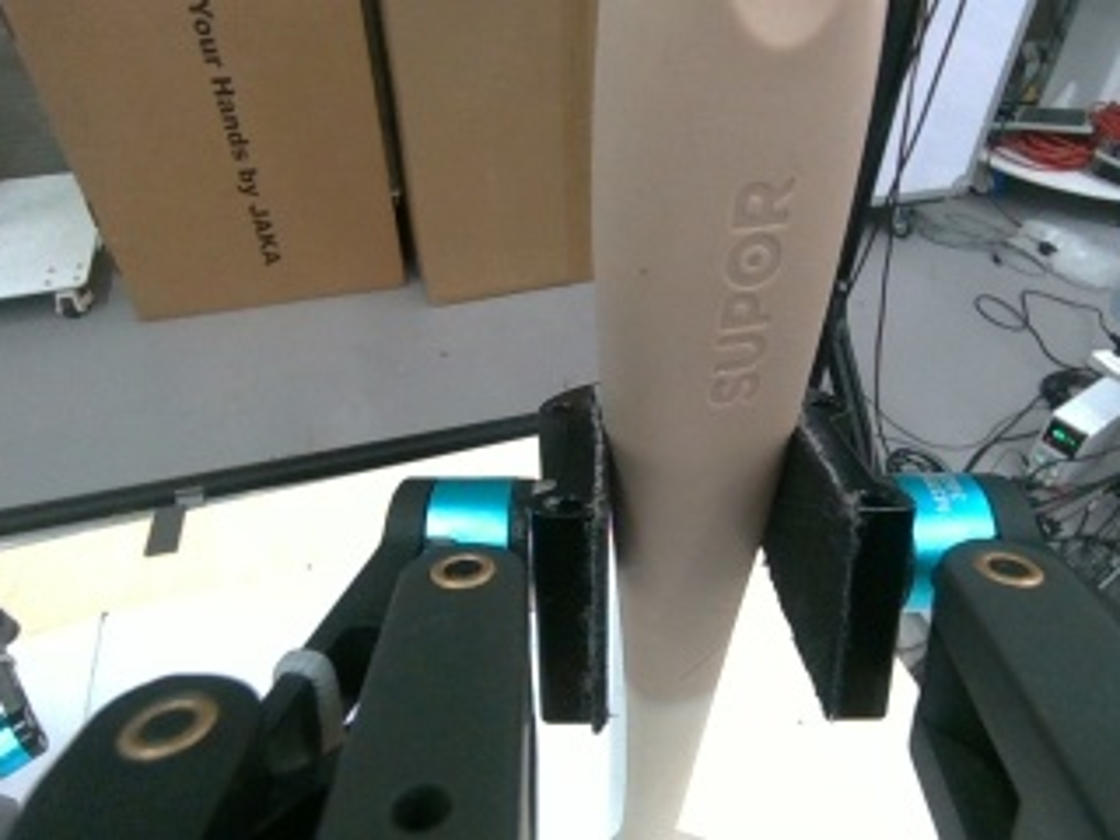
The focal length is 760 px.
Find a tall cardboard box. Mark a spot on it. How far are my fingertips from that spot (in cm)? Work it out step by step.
Where the fingertips would meet: at (668, 463), depth: about 11.2 cm
Tall cardboard box: at (208, 96), depth: about 151.7 cm
Forward = object depth - fingertip depth = 151.7 - 11.2 = 140.5 cm
Right of the fingertips: about -81.3 cm
Down from the fingertips: about -65.5 cm
Total distance = sqrt(forward^2 + right^2 + down^2) = sqrt(140.5^2 + (-81.3)^2 + (-65.5)^2) = 175.0 cm
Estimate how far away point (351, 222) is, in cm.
179.7
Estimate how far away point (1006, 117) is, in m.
2.412
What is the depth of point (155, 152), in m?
1.560
